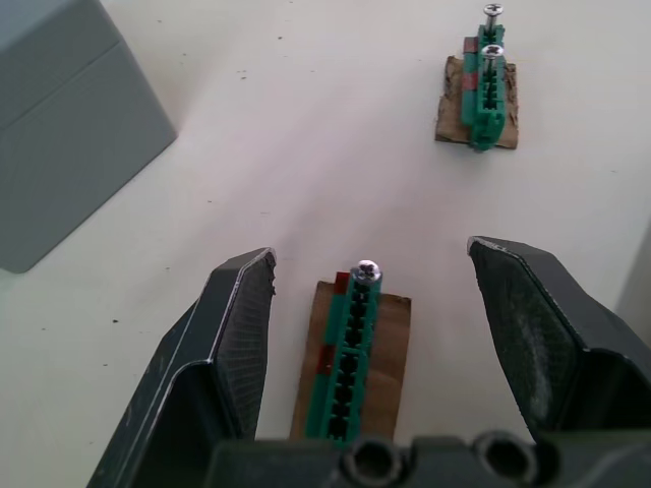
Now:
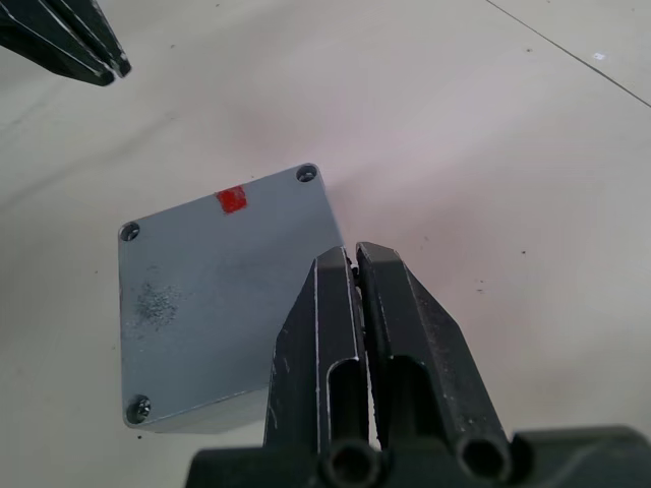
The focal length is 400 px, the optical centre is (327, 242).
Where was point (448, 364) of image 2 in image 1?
on the gripper
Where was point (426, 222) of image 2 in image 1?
[177, 32]
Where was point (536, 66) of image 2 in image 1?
out of view
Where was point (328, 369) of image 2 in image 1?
on the gripper
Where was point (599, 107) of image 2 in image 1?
out of view
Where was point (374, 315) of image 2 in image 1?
on the gripper
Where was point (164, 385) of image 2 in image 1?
out of view
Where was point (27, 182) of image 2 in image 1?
out of view
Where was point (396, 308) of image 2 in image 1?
on the gripper
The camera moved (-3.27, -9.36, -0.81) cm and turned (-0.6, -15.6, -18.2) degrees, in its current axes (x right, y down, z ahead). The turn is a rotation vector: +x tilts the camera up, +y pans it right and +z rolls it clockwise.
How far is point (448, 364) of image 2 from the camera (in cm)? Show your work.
Same point in image 1: it moves with the camera, so can't triangulate
Depth by eye ~ 6.3 cm
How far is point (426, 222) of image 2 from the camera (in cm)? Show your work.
Same point in image 1: (177, 32)
Lens distortion: small
Without the rotation = (177, 32) rotated by (0.6, 15.6, 18.2) degrees = (360, 17)
Disparity in y = 17 - 222 = -205 px
Pixels from centre = 17 - 242 = -225 px
Depth = (focal length * move down - pixels from centre * move ahead) / disparity = (400 * (-9.36) - (-225) * (-0.81)) / (-205) = (-3744 - 182.25) / (-205) = -3926.25 / (-205) = 19.2 cm
